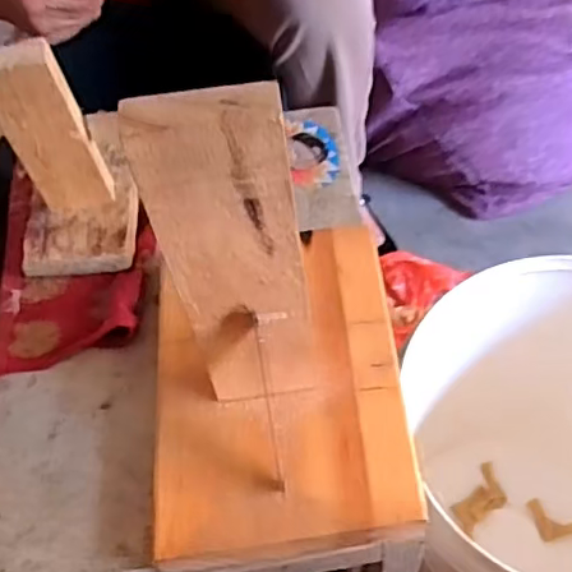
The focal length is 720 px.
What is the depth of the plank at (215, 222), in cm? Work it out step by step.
Opposite edges: (197, 89), (239, 399)
Real size ≈ 14.2 cm
Apparent size = √((239 - 197)² + (399 - 89)²) = 313 px
Distance = focal length · real size / apparent size = 720 · 14.2 / 313 = 32.7 cm
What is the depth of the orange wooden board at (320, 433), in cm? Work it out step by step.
Opposite edges: (314, 232), (312, 541)
Real size ≈ 18.0 cm
Apparent size = √((314 - 312)² + (541 - 232)²) = 309 px
Distance = focal length · real size / apparent size = 720 · 18.0 / 309 = 41.9 cm
